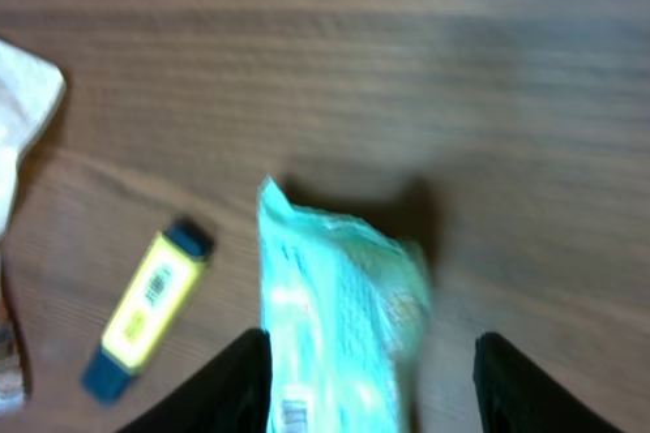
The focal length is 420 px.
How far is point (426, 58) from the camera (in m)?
0.17
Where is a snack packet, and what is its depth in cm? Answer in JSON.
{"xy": [345, 275], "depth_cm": 15.6}
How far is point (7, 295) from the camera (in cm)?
25.1
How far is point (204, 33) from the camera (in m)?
0.19
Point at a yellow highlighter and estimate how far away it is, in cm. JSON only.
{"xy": [179, 252], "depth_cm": 19.9}
